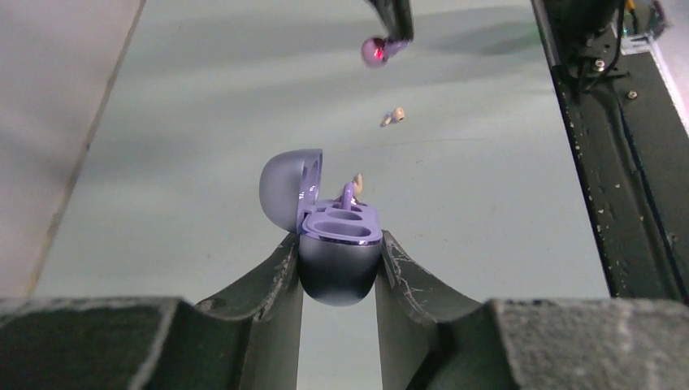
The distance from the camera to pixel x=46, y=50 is 526 mm.
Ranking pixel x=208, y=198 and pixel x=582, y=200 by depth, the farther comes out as pixel x=208, y=198.
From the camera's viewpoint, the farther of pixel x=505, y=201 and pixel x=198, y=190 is pixel x=198, y=190.
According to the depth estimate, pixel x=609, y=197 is 390 mm from the camera.
